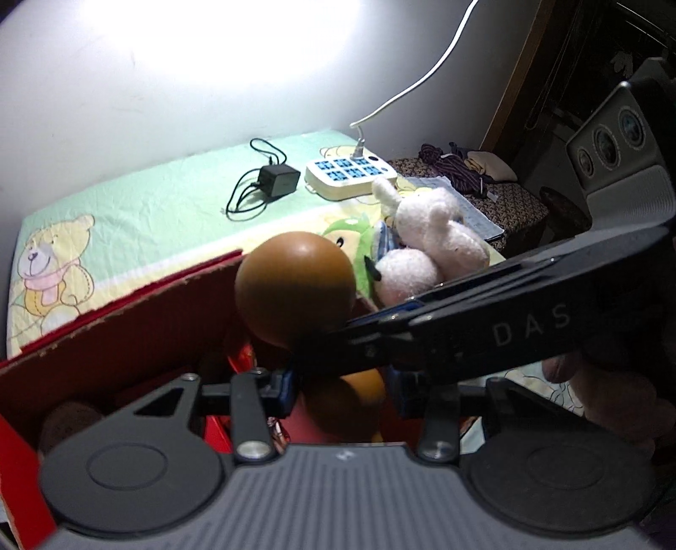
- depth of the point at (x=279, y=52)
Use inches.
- 20.2 in
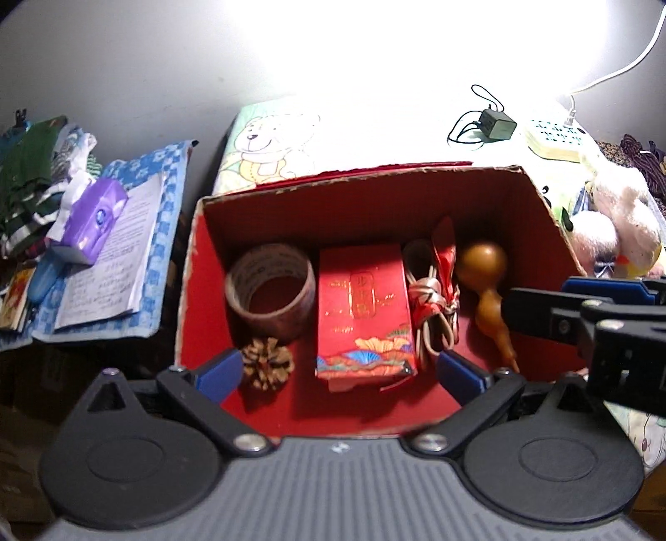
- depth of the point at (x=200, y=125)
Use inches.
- 23.6 in
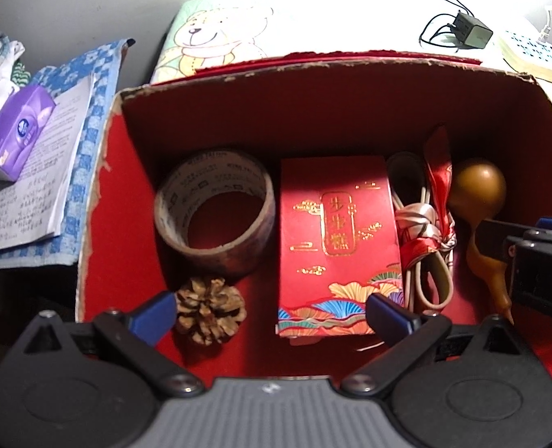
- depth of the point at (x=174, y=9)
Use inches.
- 18.3 in
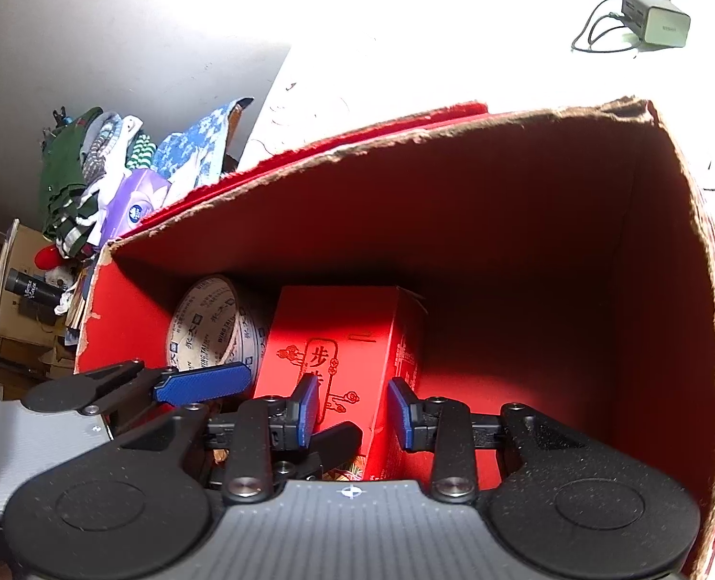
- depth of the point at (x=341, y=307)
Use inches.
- 7.5 in
